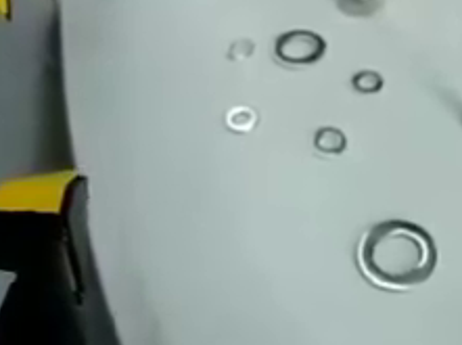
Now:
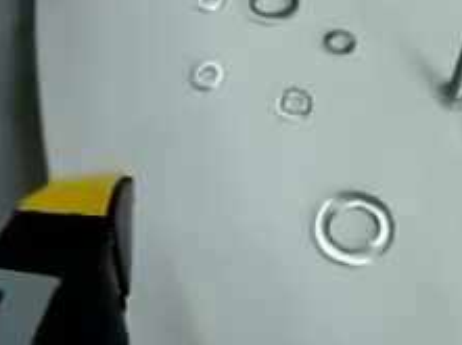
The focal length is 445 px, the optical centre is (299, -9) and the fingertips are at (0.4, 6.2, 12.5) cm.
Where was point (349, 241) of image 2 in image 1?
[392, 268]
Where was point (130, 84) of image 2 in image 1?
[164, 130]
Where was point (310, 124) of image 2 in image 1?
[345, 160]
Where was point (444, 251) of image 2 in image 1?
out of view
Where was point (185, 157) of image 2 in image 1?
[223, 198]
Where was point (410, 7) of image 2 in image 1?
[434, 43]
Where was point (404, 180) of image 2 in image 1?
[442, 205]
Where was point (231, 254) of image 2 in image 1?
[276, 287]
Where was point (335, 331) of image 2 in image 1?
out of view
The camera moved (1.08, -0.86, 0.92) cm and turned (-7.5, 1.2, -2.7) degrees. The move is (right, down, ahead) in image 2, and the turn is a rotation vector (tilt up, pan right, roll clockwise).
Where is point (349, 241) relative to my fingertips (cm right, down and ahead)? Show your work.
Match in image 1: (392, 268)
Lens distortion: too large to triangulate
Estimated depth ≈ 17.2 cm
Right of the camera ≈ 2.2 cm
Down from the camera ≈ 11.0 cm
Offset = (right, down, depth) - fingertips = (2.2, 11.0, 17.2) - (0.4, 6.2, 12.5) = (1.8, 4.8, 4.7) cm
If I closed now, would that point be between the fingertips? no
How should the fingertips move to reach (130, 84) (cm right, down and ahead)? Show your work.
Match in image 1: (164, 130)
Lens distortion: too large to triangulate
Estimated depth ≈ 24.1 cm
Right of the camera ≈ -9.8 cm
Down from the camera ≈ 5.4 cm
Offset = (right, down, depth) - fingertips = (-9.8, 5.4, 24.1) - (0.4, 6.2, 12.5) = (-10.2, -0.8, 11.6) cm
If I closed now, would that point be between the fingertips? no
